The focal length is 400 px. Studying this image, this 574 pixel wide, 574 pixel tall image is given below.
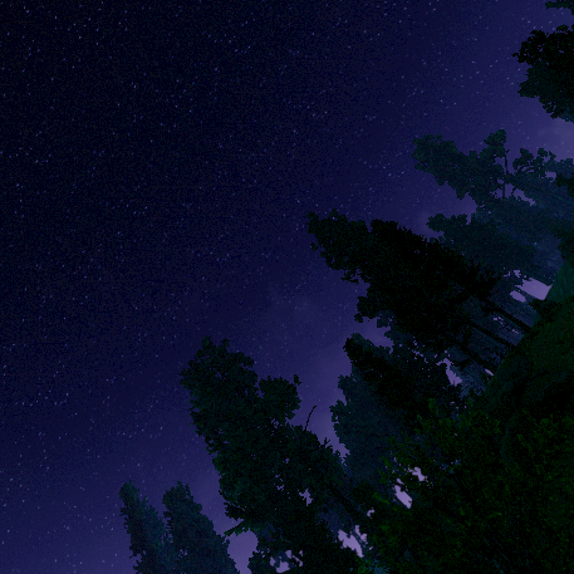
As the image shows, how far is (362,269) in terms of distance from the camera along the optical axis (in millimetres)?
65023

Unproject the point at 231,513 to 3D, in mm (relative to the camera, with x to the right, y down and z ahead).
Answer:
(-10819, 42672, 81651)

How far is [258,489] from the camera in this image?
255 feet

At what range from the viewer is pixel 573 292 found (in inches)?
2913

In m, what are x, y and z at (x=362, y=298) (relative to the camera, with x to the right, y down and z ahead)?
(12.24, 1.56, 67.32)

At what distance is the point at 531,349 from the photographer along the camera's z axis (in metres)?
28.9

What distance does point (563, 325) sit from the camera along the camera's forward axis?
27.0 metres

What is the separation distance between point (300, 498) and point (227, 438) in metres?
16.6

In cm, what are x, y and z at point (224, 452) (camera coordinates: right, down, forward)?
(-1185, 3026, 7783)

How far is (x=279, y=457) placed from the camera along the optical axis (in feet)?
276

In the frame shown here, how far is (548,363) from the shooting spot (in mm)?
26856

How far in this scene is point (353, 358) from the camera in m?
50.2

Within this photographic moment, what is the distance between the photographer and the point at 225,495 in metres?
83.3
